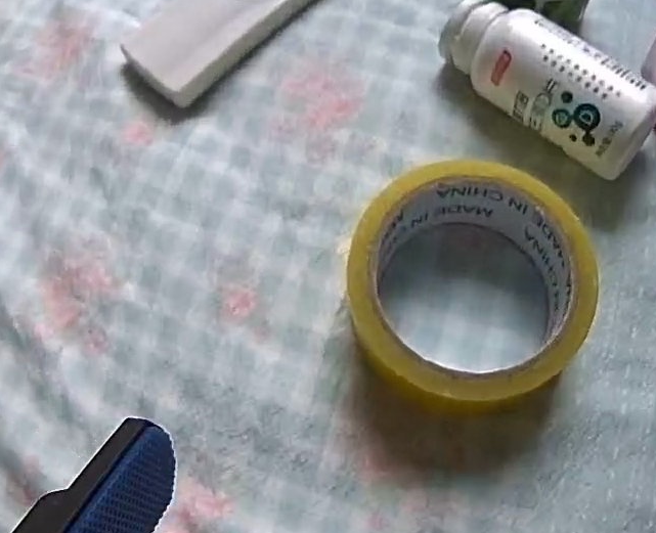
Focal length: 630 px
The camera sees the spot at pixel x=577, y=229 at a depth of 23.2 centimetres.
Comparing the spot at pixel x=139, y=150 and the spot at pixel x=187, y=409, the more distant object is the spot at pixel x=139, y=150.
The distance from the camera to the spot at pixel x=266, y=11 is 31.7 centimetres.
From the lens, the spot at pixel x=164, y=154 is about 30.8 centimetres away.
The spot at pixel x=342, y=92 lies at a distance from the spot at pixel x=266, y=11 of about 6.3 centimetres.
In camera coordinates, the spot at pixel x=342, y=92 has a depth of 31.0 centimetres.
